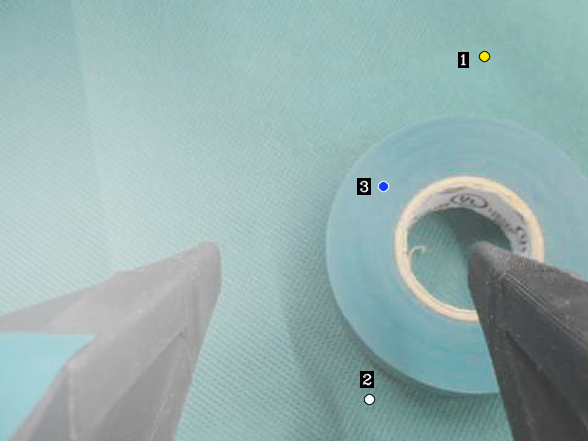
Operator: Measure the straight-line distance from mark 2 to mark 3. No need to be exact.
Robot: roughly 54 millimetres
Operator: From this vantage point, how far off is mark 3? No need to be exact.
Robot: roughly 197 millimetres
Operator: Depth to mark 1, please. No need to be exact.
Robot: roughly 222 millimetres
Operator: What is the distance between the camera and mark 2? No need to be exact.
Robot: roughly 195 millimetres
